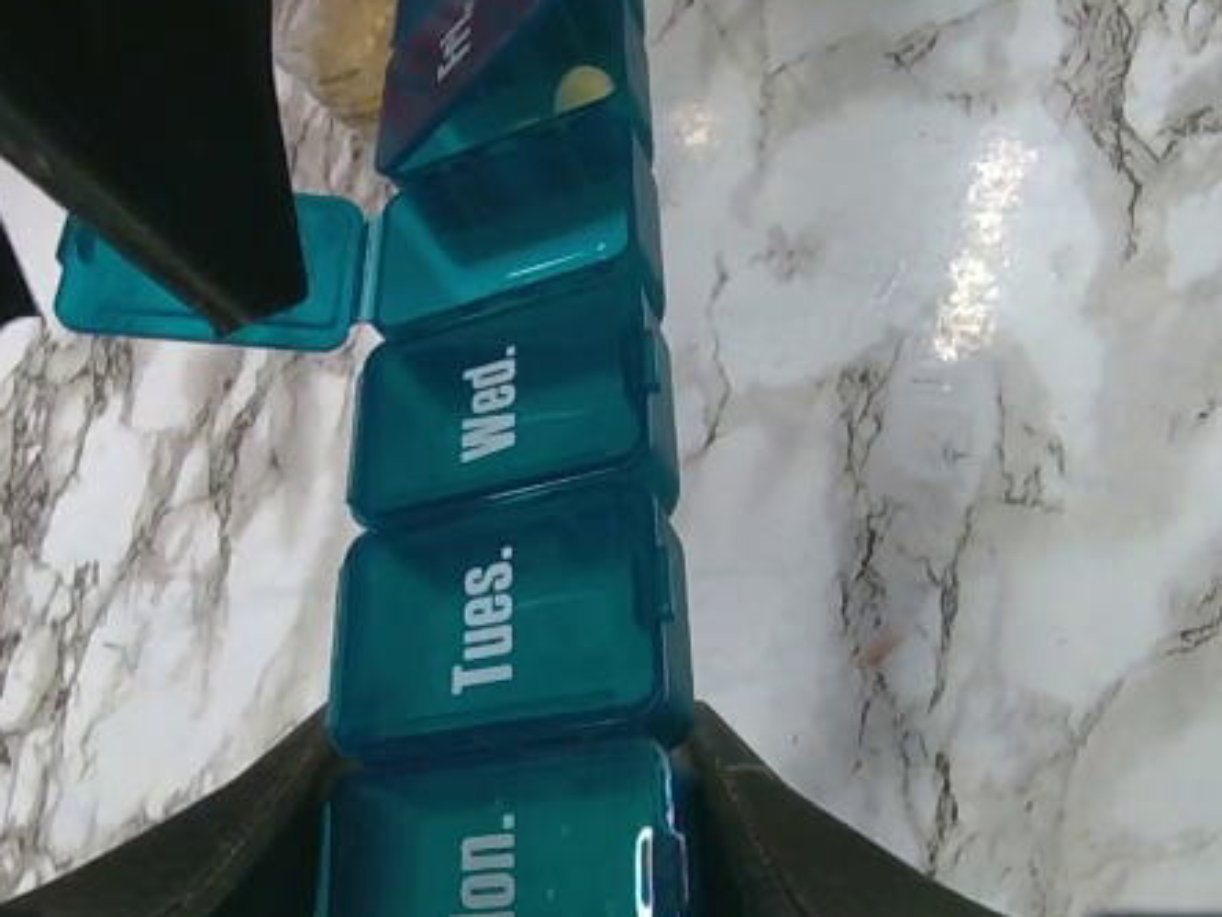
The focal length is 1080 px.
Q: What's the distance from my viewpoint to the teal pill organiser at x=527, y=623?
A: 113 mm
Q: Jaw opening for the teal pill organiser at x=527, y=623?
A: 26 mm
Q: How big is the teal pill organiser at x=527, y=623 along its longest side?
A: 40 mm
